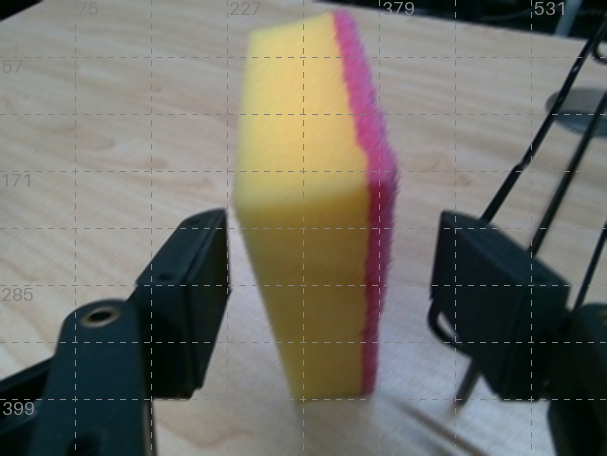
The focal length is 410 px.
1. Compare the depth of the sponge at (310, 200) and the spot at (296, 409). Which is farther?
The spot at (296, 409).
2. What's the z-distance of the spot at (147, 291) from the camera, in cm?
7.3 centimetres.
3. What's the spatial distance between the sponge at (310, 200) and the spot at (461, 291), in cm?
4.3 centimetres.
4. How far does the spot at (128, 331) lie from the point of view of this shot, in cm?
6.5 centimetres.
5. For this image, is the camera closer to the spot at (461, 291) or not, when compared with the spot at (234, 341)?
Yep.
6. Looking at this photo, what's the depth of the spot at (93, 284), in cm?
19.9 centimetres.
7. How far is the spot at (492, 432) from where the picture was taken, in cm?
14.1 centimetres.
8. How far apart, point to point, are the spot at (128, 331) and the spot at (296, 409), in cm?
10.4 centimetres.
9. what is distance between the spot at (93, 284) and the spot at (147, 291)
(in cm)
14.7 centimetres.
